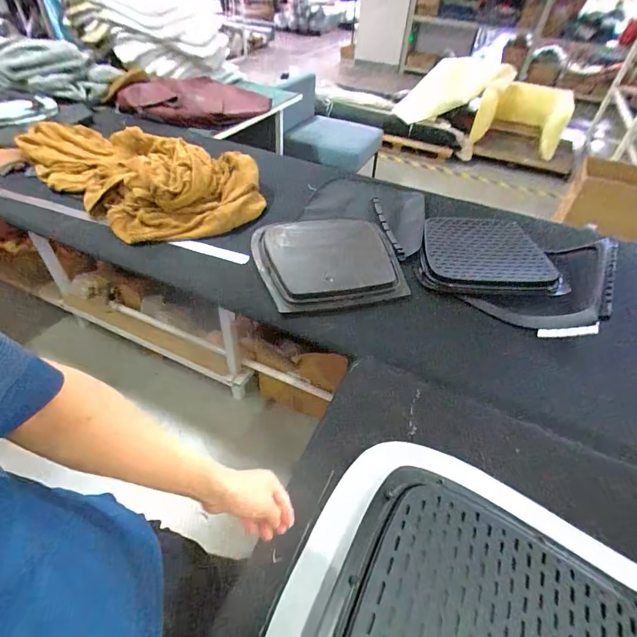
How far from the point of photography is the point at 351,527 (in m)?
0.632

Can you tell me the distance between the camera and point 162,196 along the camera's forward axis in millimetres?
1191

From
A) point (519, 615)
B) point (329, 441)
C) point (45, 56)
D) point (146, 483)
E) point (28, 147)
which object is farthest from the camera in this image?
point (45, 56)

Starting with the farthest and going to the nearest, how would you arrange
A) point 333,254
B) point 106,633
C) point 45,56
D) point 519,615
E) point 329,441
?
point 45,56
point 333,254
point 329,441
point 519,615
point 106,633

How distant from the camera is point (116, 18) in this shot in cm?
206.2

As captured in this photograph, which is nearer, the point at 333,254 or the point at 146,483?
the point at 146,483

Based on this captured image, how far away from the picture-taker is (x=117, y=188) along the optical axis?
124.3 cm

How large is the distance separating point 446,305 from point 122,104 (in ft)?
6.373

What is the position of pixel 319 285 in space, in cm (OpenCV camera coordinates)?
(0.3, -8.9, 100.7)

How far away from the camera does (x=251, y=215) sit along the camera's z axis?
1.272m

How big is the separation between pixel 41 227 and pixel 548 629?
1620 millimetres

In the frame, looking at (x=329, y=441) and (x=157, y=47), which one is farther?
(x=157, y=47)

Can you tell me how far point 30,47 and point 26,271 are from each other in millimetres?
1122

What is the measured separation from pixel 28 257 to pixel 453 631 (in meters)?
1.957

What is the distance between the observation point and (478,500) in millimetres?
631

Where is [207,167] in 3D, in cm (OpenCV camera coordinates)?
(-42.4, -57.7, 141.6)

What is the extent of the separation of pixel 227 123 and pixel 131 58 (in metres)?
0.860

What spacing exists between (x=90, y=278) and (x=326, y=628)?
165.7cm

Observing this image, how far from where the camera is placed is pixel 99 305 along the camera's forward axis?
1662 millimetres

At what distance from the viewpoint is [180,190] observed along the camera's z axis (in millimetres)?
1183

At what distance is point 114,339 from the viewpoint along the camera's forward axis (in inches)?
66.18

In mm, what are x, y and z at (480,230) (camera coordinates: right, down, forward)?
(525, -285, 1200)
